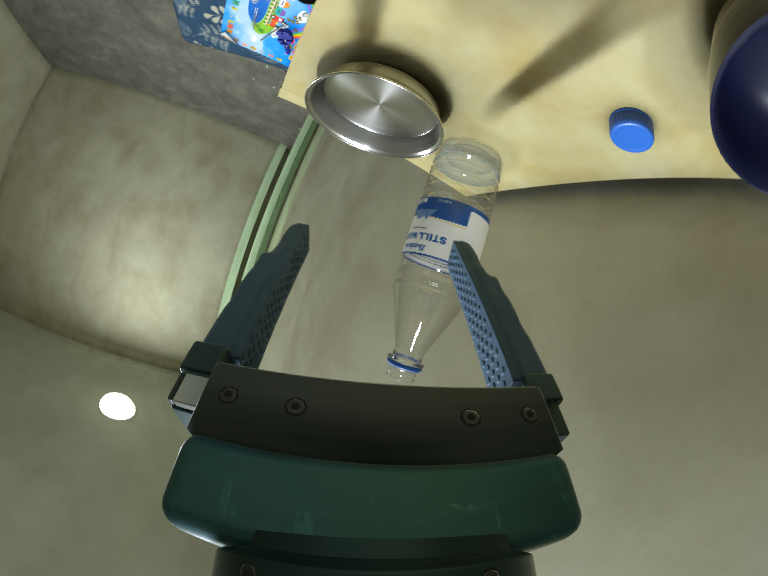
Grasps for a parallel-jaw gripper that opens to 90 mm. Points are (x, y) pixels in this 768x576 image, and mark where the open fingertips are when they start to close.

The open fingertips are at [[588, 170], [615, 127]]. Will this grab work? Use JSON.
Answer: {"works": false, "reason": "finger_hits_object"}

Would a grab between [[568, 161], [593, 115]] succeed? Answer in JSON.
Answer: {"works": false, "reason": "misses"}

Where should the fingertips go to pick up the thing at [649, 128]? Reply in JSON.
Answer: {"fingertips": [[593, 123], [668, 130]]}

